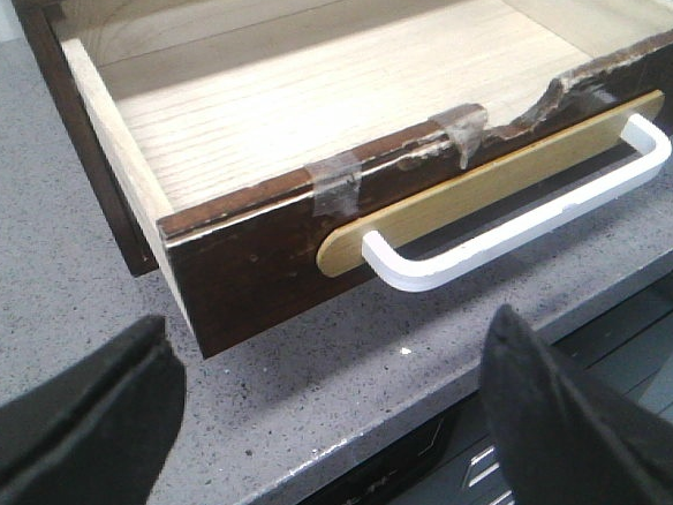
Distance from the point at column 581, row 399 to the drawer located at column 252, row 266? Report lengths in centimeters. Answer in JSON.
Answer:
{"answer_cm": 15}
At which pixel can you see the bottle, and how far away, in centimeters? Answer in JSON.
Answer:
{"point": null, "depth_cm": null}
